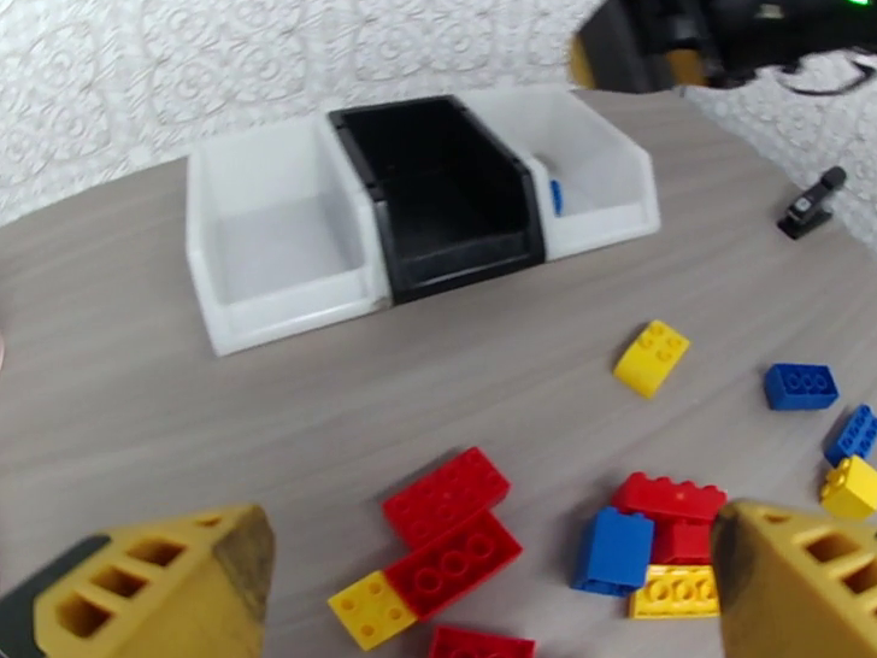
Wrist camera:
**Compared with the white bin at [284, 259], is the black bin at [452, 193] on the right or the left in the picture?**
Right.

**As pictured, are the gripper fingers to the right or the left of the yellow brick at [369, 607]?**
Right.

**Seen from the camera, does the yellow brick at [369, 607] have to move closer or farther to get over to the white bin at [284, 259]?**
Farther.

